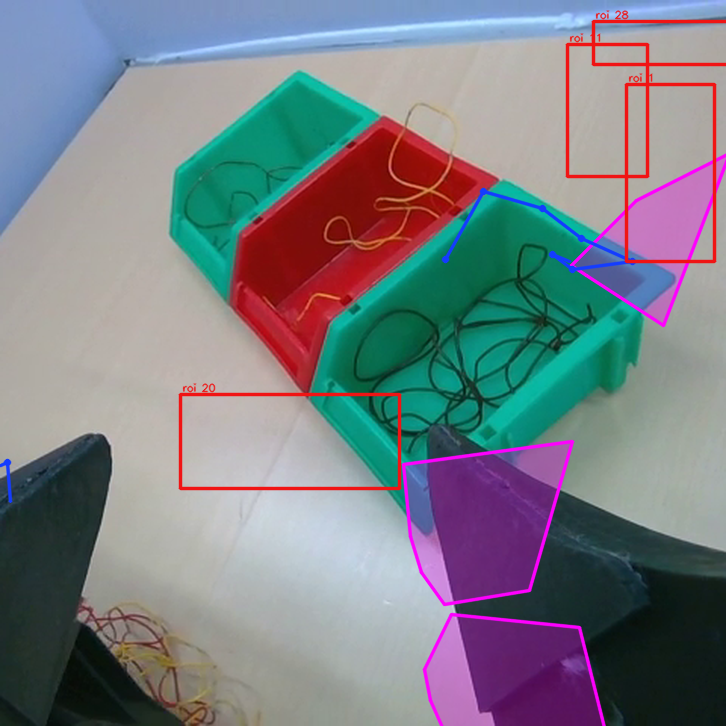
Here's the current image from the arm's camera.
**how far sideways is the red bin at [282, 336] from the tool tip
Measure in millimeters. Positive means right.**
3

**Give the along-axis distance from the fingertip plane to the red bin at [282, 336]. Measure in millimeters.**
204

